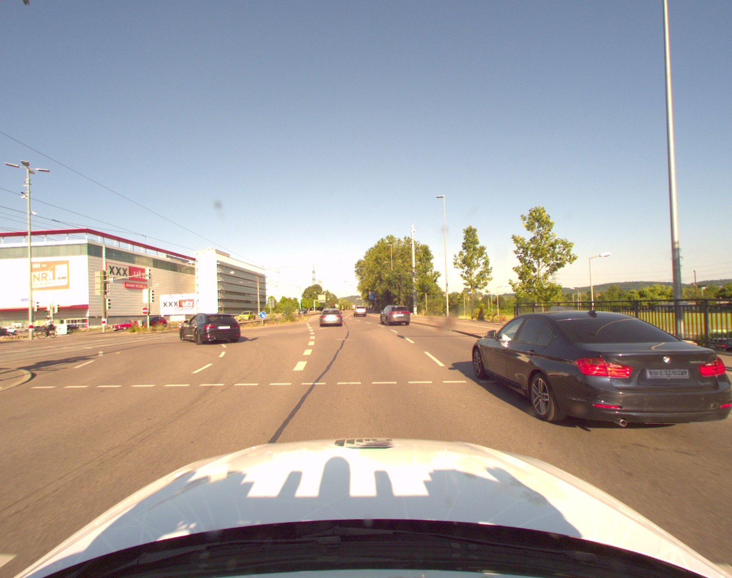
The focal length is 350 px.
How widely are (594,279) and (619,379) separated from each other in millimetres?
23167

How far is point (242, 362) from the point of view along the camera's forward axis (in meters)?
10.2

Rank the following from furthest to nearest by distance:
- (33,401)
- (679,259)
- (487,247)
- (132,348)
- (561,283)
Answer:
(487,247) → (561,283) → (132,348) → (679,259) → (33,401)

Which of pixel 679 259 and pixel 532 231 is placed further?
pixel 532 231

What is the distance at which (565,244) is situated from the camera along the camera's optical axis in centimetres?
2067

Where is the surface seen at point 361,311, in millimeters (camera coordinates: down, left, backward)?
(3355, 651, -53383)

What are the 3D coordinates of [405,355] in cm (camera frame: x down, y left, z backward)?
(208, -125, -1106)

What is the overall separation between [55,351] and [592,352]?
754 inches

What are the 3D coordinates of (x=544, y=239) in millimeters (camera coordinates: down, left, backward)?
(-2807, -10461, -21067)

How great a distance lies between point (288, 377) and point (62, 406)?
3953 millimetres

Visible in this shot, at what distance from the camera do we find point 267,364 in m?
9.73

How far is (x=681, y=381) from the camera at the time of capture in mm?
3459

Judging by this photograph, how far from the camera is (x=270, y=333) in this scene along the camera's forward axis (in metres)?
22.6

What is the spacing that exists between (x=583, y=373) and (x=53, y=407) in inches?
309

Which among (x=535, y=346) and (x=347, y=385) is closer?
(x=535, y=346)

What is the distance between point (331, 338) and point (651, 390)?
14.8 metres

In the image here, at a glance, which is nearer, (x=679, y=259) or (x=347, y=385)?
(x=347, y=385)

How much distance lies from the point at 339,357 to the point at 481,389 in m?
5.49

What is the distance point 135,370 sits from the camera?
9218 mm

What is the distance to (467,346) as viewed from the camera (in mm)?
12754

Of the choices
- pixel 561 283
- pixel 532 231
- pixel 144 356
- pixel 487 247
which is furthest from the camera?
pixel 487 247

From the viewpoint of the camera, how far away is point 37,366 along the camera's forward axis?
1027 cm

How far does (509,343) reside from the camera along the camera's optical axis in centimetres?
585
